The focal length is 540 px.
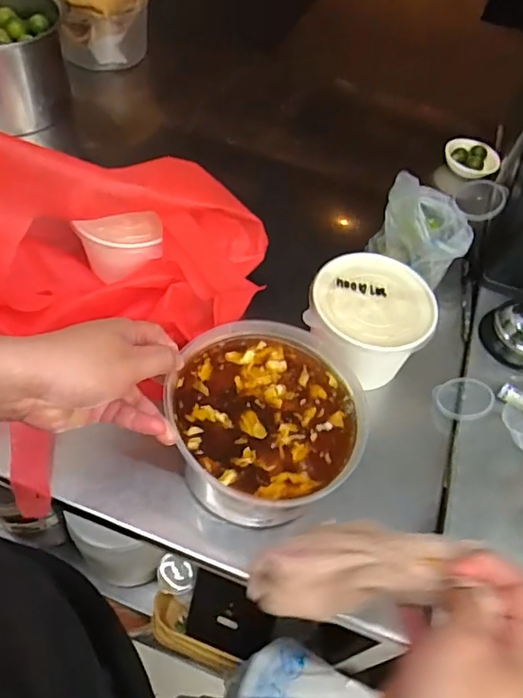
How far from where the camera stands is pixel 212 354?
427 millimetres

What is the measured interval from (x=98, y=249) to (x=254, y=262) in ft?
0.458

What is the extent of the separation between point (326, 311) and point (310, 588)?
0.729 feet

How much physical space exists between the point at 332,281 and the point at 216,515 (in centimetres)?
22.3

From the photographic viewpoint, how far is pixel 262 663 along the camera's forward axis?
0.554 m

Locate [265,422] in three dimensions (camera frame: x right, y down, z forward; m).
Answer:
(0.003, 0.054, 0.401)

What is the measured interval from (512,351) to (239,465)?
314mm

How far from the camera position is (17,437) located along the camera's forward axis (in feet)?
1.440

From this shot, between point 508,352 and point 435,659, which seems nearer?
point 435,659

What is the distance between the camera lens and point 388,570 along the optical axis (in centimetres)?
30.3

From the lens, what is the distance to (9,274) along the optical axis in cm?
46.9

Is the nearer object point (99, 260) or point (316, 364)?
point (316, 364)

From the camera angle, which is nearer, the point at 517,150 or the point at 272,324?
the point at 272,324

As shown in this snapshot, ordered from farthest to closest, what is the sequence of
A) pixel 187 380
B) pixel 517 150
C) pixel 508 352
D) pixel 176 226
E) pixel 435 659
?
pixel 517 150 > pixel 508 352 > pixel 176 226 > pixel 187 380 > pixel 435 659

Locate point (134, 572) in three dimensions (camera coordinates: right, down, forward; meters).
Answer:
(-0.157, 0.275, 0.667)

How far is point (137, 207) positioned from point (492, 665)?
15.68 inches

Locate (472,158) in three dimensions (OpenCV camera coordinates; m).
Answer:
(0.277, -0.250, 0.712)

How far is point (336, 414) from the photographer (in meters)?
0.407

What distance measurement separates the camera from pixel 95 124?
0.761m

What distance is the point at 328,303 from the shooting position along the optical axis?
0.468 metres

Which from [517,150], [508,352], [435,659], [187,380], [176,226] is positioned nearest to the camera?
[435,659]

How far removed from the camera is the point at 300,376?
0.422 m

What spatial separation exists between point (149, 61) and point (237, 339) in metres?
0.595
